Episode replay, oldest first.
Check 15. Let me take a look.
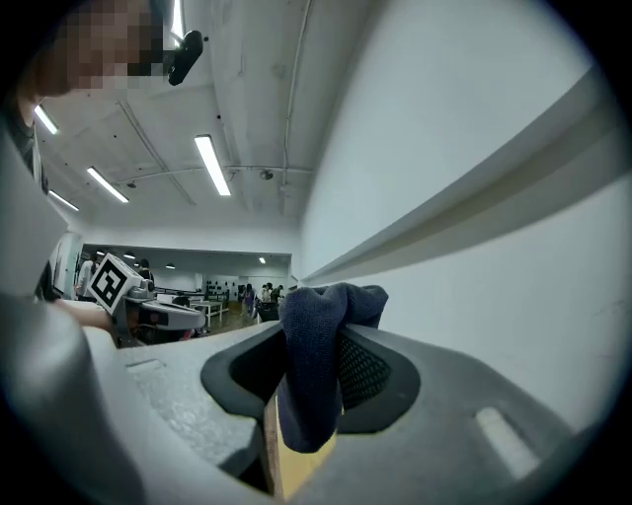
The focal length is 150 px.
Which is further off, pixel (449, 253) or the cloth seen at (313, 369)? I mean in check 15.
Between pixel (449, 253) and the cloth seen at (313, 369), the one lying at greater depth is pixel (449, 253).
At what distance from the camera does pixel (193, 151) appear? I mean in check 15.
Pixel (193, 151) lies at roughly 1.77 m from the camera.
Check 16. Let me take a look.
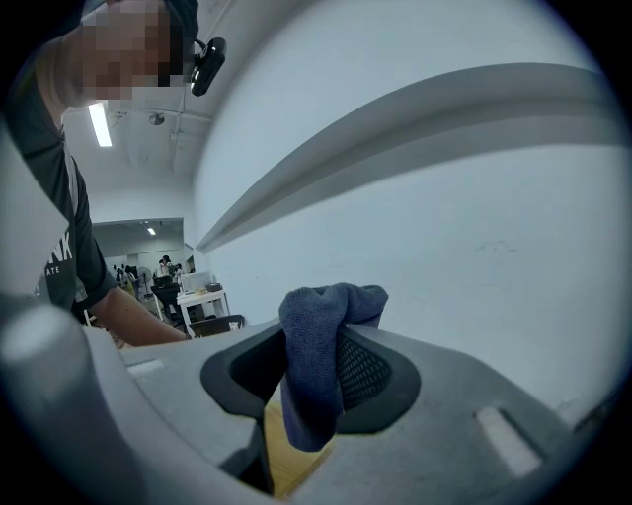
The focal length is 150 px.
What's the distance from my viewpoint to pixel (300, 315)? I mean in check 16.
The distance between the lens and pixel (300, 315) is 0.08 m.
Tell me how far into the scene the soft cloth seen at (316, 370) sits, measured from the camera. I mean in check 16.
The distance between the lens and the soft cloth seen at (316, 370) is 0.08 m.
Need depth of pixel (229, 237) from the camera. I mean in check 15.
Pixel (229, 237) is at a depth of 3.18 m.
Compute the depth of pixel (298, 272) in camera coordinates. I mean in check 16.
The range from the camera to pixel (298, 272) is 0.76 m.
